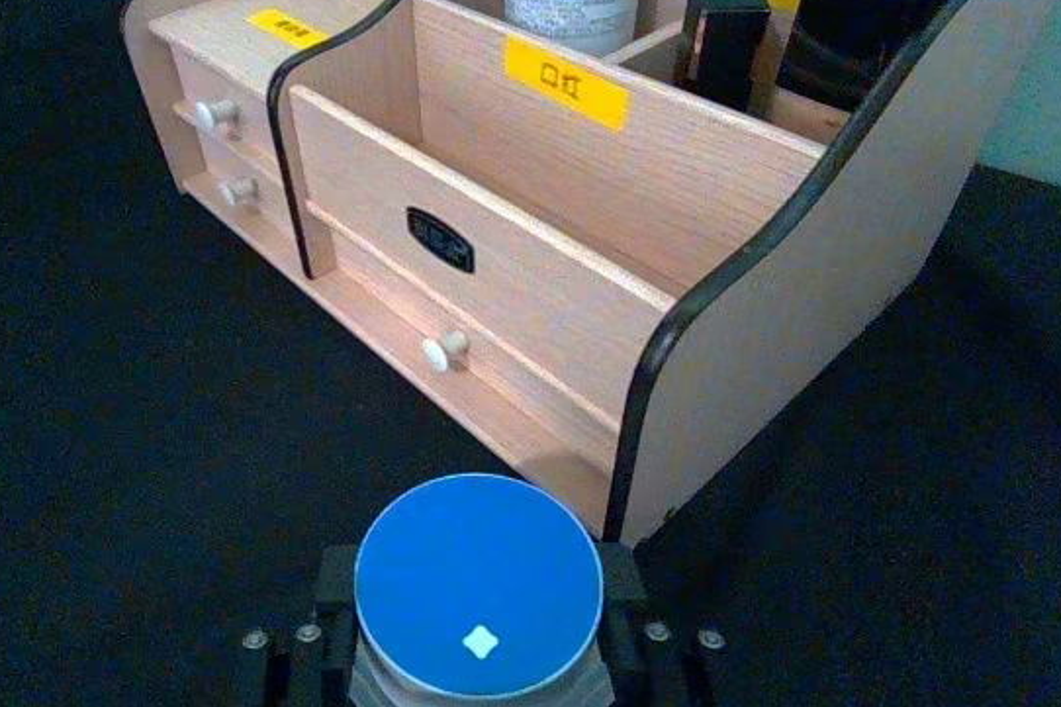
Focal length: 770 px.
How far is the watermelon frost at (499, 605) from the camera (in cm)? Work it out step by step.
Actual span ≈ 4.3 cm
Edges: (357, 612), (603, 601)
Apparent span = √((603 - 357)² + (612 - 601)²) = 246 px
Depth = focal length · actual span / apparent span = 770 · 4.3 / 246 = 13.5 cm
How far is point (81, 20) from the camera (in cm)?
55.1
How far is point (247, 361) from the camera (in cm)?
29.6
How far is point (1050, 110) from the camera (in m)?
0.339
